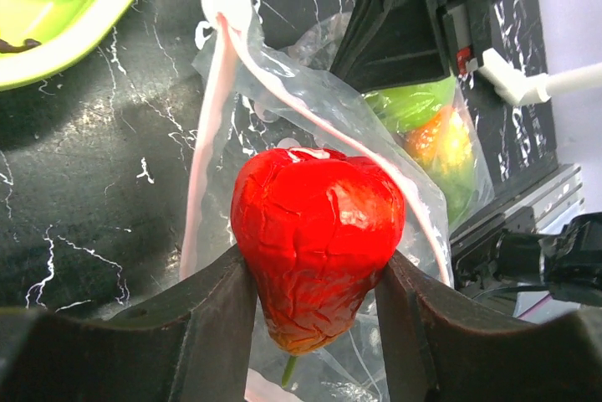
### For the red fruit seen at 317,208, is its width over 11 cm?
No

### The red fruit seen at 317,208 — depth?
10.5 cm

